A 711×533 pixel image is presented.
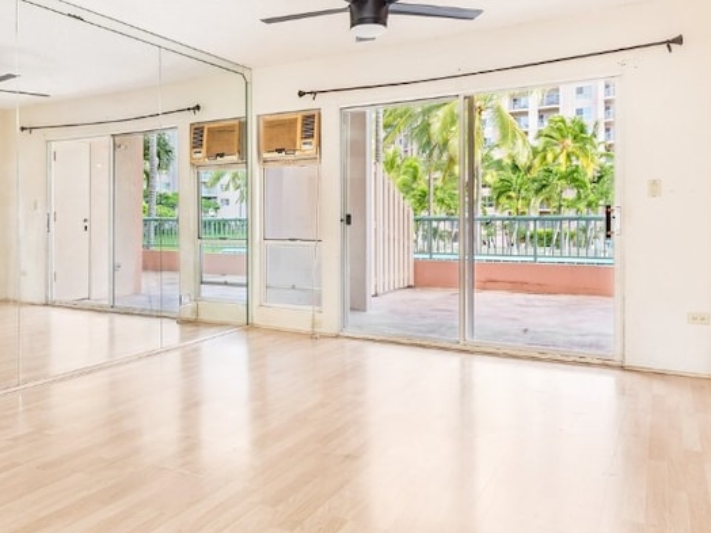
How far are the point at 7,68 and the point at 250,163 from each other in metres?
2.82

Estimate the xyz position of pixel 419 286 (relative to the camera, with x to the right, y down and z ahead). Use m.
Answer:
(0.89, 0.27, 9.69)

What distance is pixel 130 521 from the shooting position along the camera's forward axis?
226 cm

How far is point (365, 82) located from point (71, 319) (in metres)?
3.44

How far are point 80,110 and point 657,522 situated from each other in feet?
14.7

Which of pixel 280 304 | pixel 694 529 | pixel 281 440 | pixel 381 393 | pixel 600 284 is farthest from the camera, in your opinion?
pixel 600 284

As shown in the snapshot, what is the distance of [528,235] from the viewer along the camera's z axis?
929cm

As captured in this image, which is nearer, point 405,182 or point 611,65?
point 611,65

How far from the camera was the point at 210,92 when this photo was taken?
234 inches

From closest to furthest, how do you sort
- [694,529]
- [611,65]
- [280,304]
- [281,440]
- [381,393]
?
[694,529] < [281,440] < [381,393] < [611,65] < [280,304]

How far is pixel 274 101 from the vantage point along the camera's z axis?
6188 mm

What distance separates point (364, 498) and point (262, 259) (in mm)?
4032

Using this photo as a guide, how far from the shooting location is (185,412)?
3.57 m

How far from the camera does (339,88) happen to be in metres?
5.88

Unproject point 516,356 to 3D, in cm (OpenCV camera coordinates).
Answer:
(125, 71, 544)

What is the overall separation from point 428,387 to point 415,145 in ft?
19.6

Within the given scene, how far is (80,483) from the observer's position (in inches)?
99.2

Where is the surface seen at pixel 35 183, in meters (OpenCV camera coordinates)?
(-2.41, -0.62, 4.17)

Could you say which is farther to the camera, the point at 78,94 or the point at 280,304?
the point at 280,304

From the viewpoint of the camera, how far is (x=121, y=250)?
528 cm

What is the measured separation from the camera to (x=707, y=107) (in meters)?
4.83

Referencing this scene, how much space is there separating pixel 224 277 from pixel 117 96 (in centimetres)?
221
